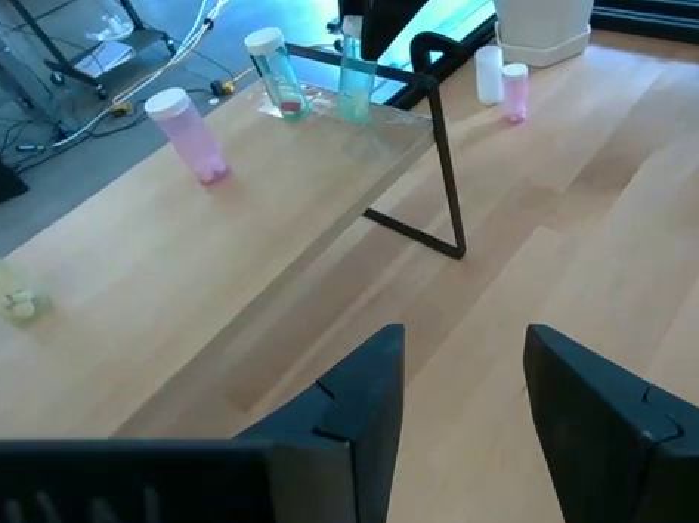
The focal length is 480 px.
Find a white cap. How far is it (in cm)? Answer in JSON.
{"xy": [170, 101], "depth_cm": 30.3}
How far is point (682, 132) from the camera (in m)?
0.504
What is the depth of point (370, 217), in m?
0.506
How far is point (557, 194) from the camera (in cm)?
48.0
